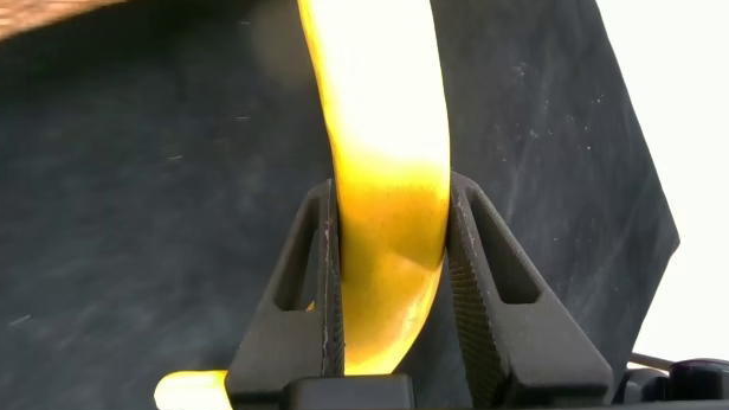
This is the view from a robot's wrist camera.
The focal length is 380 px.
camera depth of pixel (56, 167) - 5.5 inches
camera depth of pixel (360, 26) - 3.2 inches
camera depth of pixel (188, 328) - 6.4 inches
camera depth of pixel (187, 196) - 6.5 inches
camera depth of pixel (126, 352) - 5.9 inches
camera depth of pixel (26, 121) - 5.4 inches
